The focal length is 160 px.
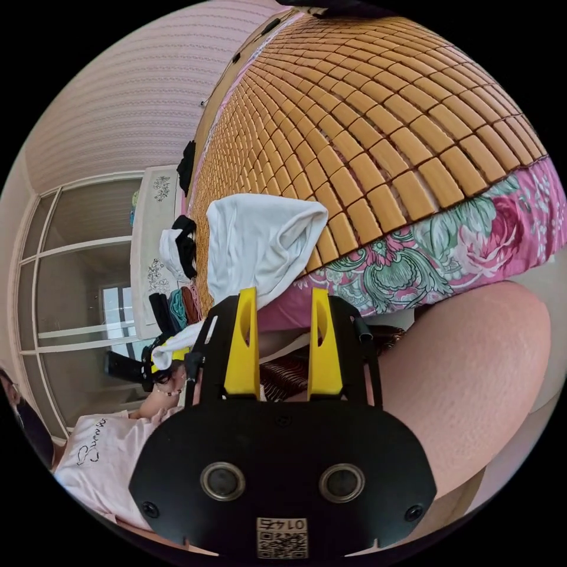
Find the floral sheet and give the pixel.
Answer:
(460, 242)

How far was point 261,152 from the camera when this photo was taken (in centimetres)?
24.2

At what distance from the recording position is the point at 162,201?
1279 millimetres

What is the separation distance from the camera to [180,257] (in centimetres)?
80.9

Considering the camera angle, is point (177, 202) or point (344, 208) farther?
point (177, 202)

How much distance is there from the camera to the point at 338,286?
0.176 metres

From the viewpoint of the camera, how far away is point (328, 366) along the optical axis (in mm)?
66

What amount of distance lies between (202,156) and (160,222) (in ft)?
2.900

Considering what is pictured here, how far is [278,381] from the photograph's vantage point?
0.387 meters

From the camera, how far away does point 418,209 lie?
0.094 metres

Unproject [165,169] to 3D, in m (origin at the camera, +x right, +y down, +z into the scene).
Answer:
(-1.404, -1.400, 1.321)

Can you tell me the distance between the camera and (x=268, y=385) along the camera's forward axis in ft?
1.263

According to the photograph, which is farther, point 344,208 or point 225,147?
point 225,147

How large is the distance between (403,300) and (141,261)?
1699mm

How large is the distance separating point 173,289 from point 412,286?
1530 mm

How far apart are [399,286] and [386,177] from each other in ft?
0.320

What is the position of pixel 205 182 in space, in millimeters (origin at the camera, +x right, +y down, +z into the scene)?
(-374, -498, 632)

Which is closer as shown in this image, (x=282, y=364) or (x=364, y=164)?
(x=364, y=164)

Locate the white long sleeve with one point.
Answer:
[260, 242]
